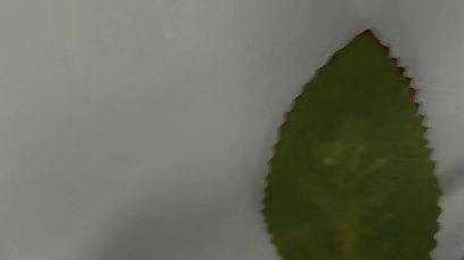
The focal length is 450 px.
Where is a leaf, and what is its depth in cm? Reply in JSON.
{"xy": [352, 186], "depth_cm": 8.3}
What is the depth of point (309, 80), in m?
0.076
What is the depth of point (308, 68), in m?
0.075
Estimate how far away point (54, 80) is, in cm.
7.0
